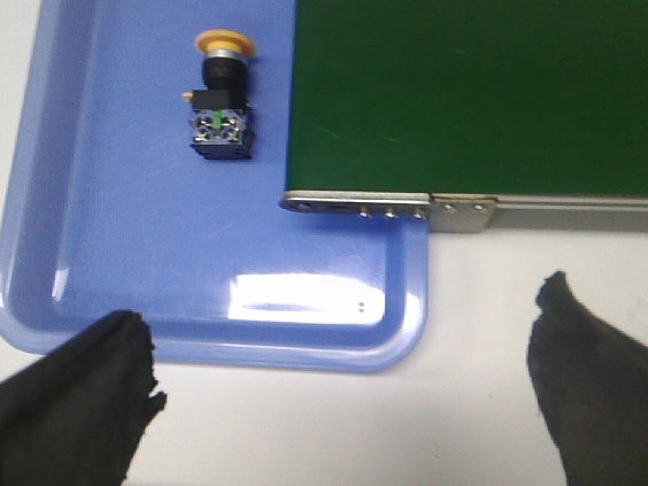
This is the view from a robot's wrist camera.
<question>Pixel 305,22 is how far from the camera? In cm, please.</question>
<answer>It's 31.6 cm away.</answer>
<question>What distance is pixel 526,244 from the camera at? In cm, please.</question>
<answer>It's 33.4 cm away.</answer>
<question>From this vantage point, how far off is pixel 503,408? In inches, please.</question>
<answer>Approximately 12.6 in.</answer>
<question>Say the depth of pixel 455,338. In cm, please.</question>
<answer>Approximately 32.9 cm.</answer>
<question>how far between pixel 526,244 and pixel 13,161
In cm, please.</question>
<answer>That's roughly 32.1 cm.</answer>
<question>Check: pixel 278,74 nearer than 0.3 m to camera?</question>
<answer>no</answer>
